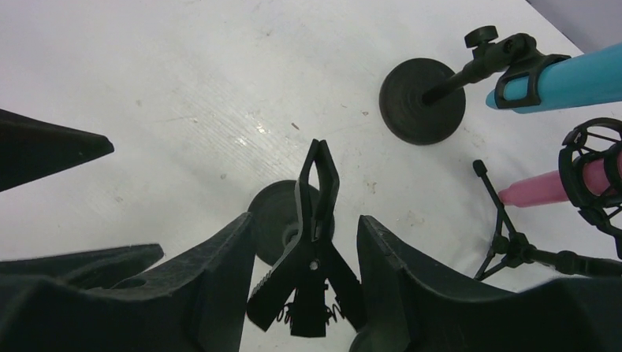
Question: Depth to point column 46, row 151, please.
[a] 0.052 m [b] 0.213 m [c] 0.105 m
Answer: b

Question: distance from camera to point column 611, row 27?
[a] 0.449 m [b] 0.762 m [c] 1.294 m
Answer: a

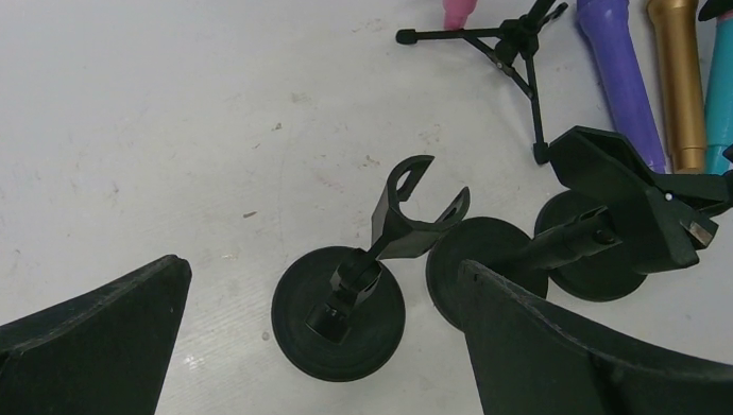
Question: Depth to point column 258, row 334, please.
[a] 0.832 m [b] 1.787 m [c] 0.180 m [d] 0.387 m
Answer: d

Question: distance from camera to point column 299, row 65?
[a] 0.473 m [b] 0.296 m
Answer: a

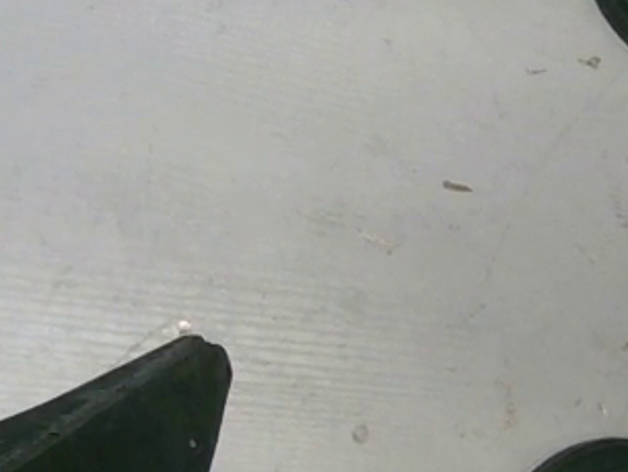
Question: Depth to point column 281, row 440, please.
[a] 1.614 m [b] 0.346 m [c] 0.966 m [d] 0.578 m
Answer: b

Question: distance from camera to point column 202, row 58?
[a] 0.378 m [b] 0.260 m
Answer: a

